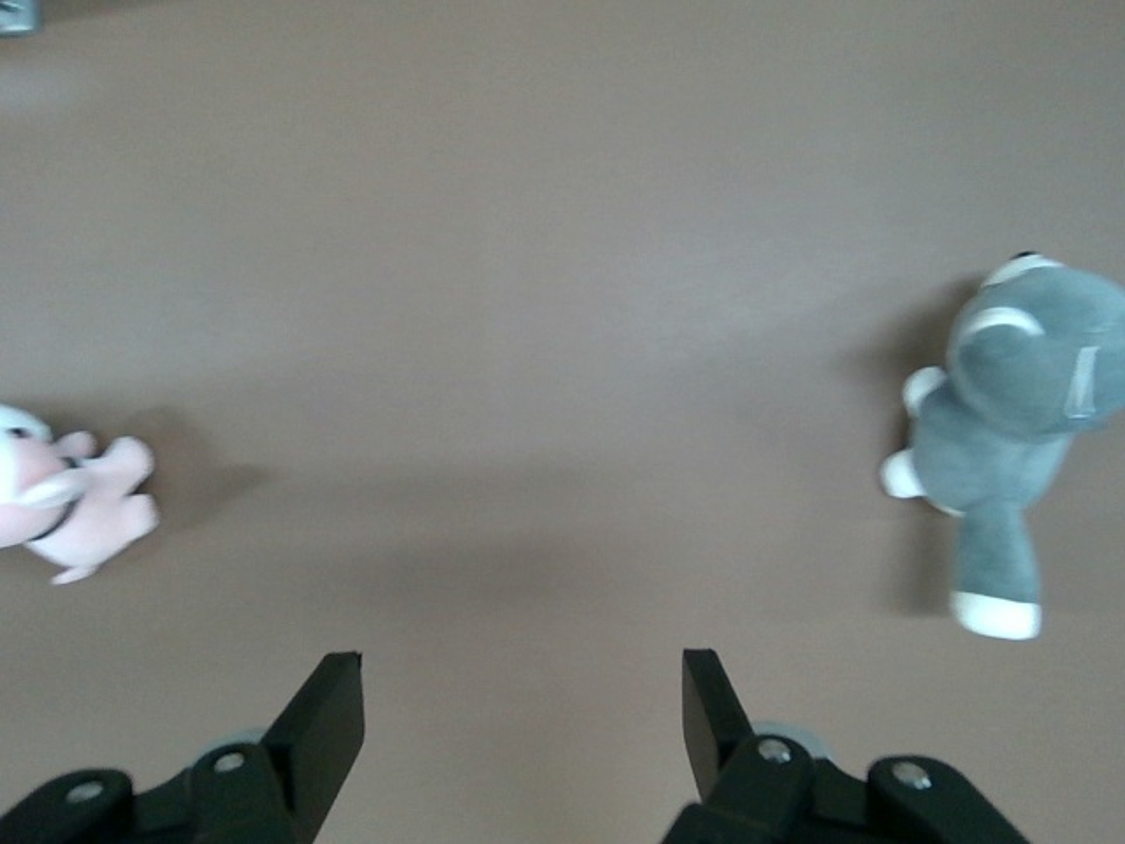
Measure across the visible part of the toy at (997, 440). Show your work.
Physical span ≈ 21.1 cm
Edge pixels: (956, 549), (1063, 266)
Apparent span = √((1063 - 956)² + (549 - 266)²) = 303 px
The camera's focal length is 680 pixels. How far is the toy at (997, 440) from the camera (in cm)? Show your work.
Distance = focal length × physical span / apparent span = 680 × 21.1 / 303 = 47.4 cm
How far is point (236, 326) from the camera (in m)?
0.62
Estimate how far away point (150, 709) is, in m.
0.67
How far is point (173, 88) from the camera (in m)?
0.61
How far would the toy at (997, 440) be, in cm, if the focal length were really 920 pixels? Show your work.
Distance = focal length × physical span / apparent span = 920 × 21.1 / 303 = 64.1 cm
